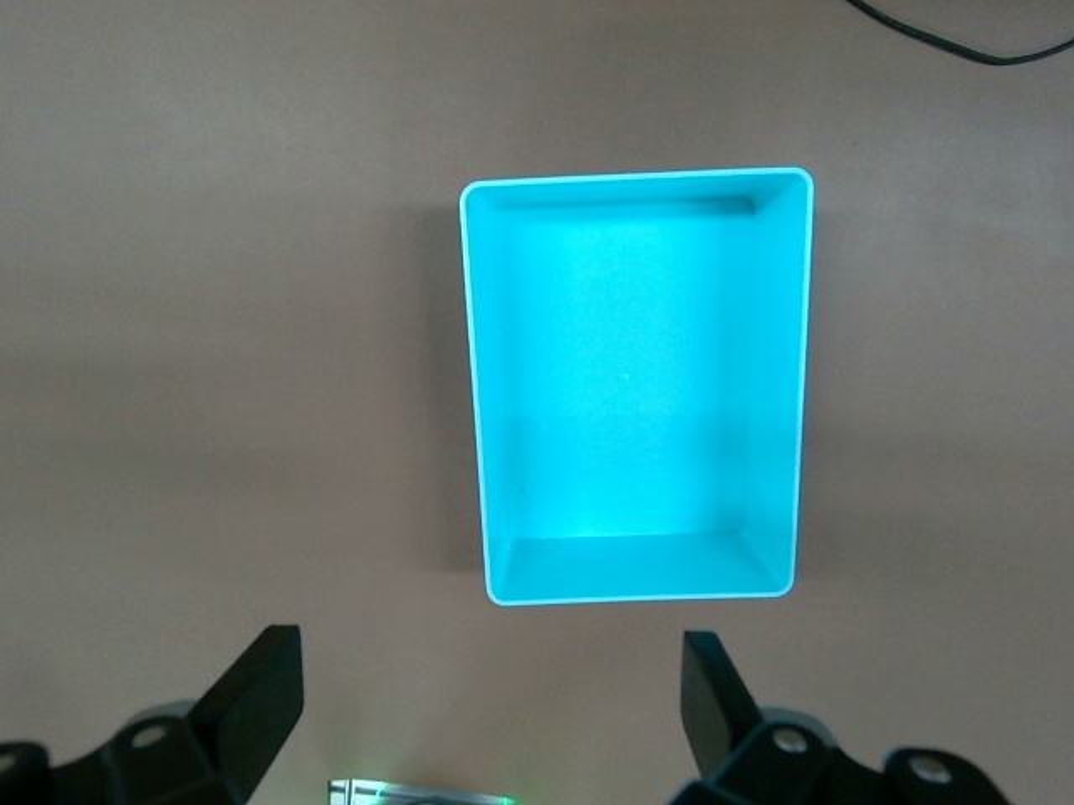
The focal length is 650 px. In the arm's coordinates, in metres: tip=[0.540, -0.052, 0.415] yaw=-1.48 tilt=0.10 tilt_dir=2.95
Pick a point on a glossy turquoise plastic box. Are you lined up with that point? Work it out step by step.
Glossy turquoise plastic box: pixel (640, 301)
Where the gripper would land: (537, 374)
Error right in the picture ≈ 0.089 m
Error up in the picture ≈ 0.063 m
Picture right, in the arm's axes = (cos(yaw), sin(yaw)) = (cos(-1.48), sin(-1.48)) = (0.091, -0.996)
Picture up, in the arm's axes = (-sin(yaw), cos(yaw)) = (0.996, 0.091)
Move = error right · picture right + error up · picture up = 0.089 · (0.091, -0.996) + 0.063 · (0.996, 0.091) = (0.071, -0.083) m
Goal = tip + move = (0.540, -0.052) + (0.071, -0.083) = (0.611, -0.135) m
Distance to move = √(0.071² + (-0.083)²) = 0.109 m
Lined up (within 0.02 m)? 0.109 ≥ 0.02, so no
